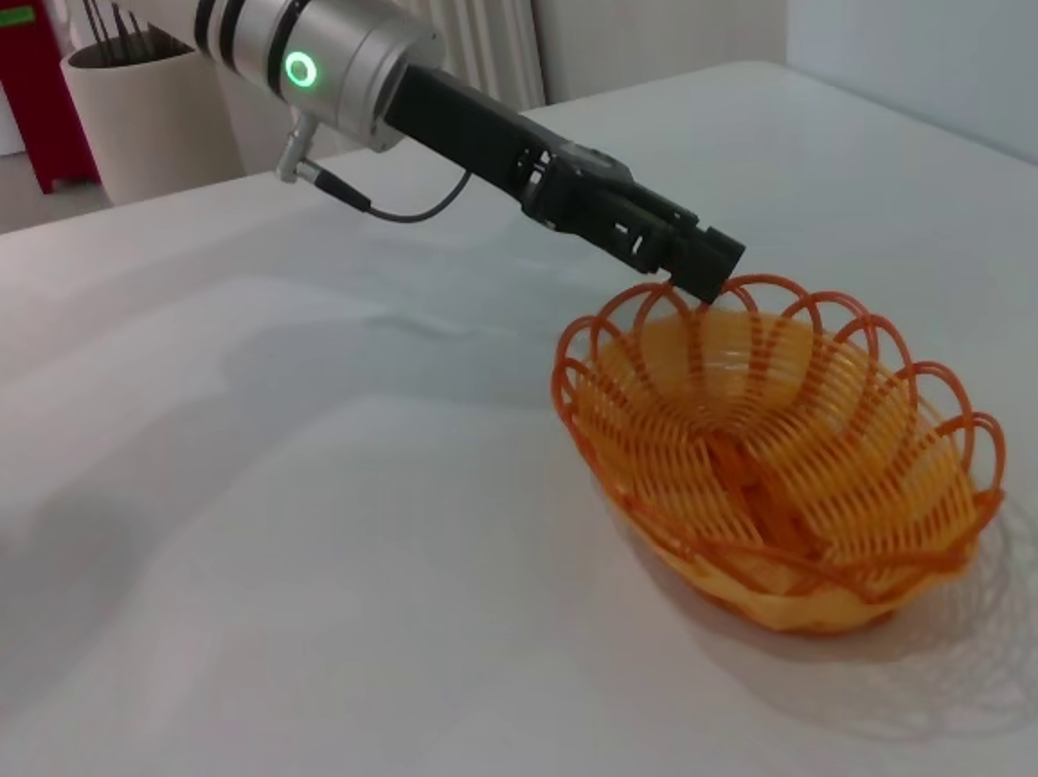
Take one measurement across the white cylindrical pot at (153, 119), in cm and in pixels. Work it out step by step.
True size ≈ 24.4 cm
Edges: (84, 131), (216, 83)
Apparent size = √((216 − 84)² + (131 − 83)²) = 140 px
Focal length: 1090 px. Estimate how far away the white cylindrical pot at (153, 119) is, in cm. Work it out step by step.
Distance from the camera = focal length × true size / apparent size = 1090 × 24.4 / 140 = 190.0 cm
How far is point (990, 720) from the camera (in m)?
0.301
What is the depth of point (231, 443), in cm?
46.9
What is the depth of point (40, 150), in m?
2.825
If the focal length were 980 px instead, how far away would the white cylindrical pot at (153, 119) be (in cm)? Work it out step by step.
Distance from the camera = focal length × true size / apparent size = 980 × 24.4 / 140 = 170.8 cm
